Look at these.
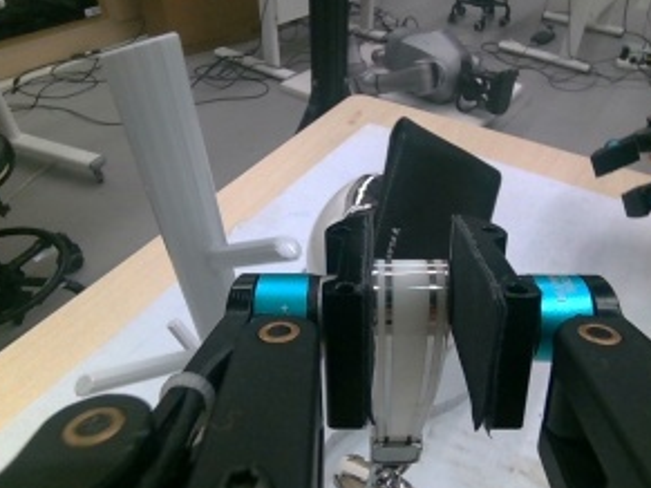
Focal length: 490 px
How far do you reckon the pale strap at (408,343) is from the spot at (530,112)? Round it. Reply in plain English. 2.12 metres or so.
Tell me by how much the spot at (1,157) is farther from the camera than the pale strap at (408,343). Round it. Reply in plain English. by 0.85 metres
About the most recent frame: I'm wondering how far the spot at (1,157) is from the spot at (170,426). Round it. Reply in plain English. Straight line: 1.08 metres.
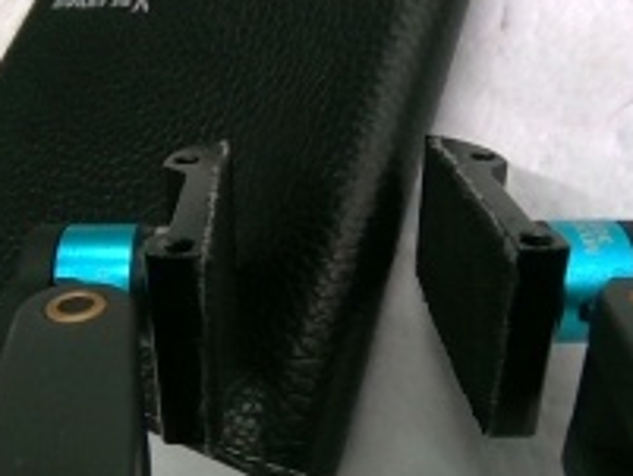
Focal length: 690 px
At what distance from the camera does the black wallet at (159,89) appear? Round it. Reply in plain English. Approximately 0.13 metres.
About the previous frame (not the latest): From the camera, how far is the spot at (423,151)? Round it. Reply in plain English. That's 0.30 metres.
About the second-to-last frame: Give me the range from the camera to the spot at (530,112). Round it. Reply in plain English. Around 1.97 metres.
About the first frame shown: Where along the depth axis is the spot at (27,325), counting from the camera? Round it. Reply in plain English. Close to 1.14 metres.
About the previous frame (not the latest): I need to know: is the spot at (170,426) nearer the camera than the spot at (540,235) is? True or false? True
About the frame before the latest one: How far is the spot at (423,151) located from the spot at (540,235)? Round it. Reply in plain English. Roughly 0.24 metres.
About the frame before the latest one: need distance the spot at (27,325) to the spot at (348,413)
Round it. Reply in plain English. Just about 1.25 metres.
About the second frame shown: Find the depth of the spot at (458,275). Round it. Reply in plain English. Around 0.09 metres.
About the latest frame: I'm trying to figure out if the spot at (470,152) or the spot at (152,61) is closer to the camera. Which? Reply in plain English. It looks like the spot at (470,152) is nearer.
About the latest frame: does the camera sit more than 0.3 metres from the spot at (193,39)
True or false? False
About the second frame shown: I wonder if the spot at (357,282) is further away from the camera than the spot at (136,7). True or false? False
